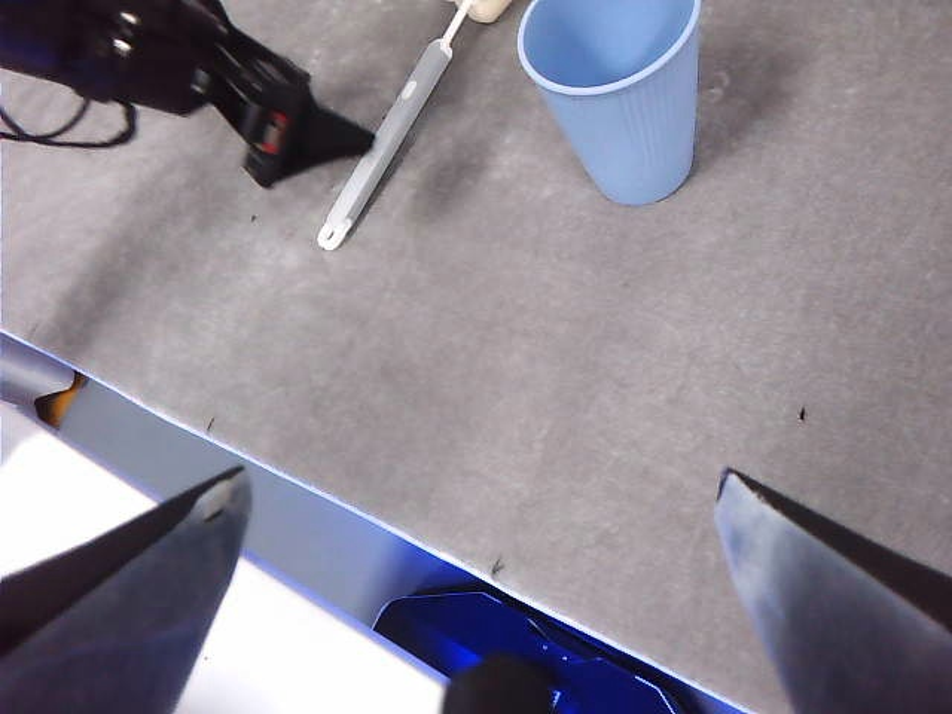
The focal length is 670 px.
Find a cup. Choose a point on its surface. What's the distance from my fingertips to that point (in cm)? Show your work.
Where the fingertips would meet: at (487, 484), depth ~ 13.4 cm
Cup: at (613, 63), depth ~ 35.7 cm
Ahead = object depth - fingertip depth = 35.7 - 13.4 = 22.3 cm
Right of the fingertips ~ 6.7 cm
Down from the fingertips ~ -18.1 cm
Distance = sqrt(ahead**2 + right**2 + down**2) = sqrt(22.3**2 + 6.7**2 + (-18.1)**2) = 29.5 cm
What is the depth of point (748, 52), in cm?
39.3
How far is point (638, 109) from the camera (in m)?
0.302
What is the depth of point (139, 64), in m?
0.329
